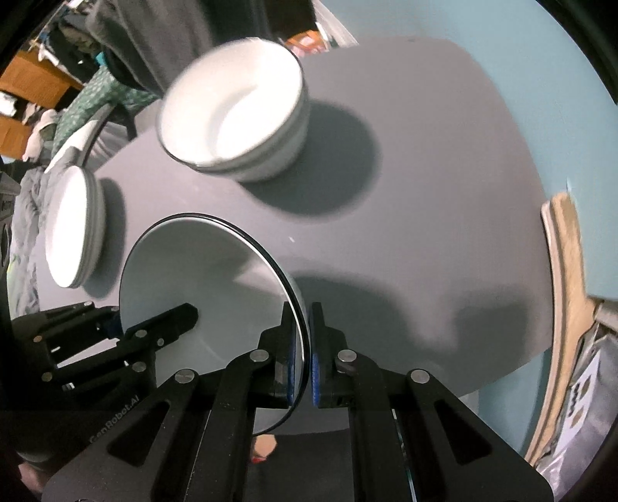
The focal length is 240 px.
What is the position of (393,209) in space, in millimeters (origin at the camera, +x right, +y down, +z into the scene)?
(83, -36, 194)

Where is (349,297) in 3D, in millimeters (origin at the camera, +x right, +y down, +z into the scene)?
(43, 40, 198)

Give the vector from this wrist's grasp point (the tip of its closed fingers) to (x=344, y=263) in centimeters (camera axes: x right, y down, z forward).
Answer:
(3.8, -2.6, 7.2)

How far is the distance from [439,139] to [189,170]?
0.873 ft

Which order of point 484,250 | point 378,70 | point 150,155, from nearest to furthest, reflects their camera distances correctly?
point 484,250 → point 378,70 → point 150,155

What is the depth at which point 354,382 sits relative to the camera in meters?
0.065

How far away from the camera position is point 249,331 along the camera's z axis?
15.2 cm

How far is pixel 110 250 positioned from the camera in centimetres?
25.6

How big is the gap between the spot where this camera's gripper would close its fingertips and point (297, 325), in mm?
29

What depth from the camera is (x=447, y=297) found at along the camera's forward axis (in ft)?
0.594

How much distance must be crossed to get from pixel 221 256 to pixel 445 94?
0.912 ft

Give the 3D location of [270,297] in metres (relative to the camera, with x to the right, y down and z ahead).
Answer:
(-0.018, 0.029, 0.148)

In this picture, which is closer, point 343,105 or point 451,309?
point 451,309

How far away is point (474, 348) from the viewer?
17.1 centimetres

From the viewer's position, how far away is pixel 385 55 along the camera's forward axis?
0.197 meters

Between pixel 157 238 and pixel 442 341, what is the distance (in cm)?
23.8

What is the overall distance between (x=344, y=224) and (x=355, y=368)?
14.7 cm

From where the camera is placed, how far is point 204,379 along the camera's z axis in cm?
6.8

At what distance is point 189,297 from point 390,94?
0.861 feet

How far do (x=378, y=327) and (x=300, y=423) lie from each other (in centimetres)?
13.0

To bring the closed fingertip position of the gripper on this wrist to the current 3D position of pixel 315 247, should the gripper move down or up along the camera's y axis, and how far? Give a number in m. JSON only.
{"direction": "up", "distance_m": 0.040}

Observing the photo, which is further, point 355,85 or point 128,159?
point 128,159

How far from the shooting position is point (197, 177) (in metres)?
0.232

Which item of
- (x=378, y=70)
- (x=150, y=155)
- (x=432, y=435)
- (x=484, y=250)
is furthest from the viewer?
(x=150, y=155)

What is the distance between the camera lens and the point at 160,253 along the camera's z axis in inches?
4.89

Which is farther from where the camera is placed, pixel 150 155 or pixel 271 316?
pixel 150 155

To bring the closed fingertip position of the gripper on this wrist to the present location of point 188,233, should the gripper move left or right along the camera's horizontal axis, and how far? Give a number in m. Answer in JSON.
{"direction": "left", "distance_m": 0.063}
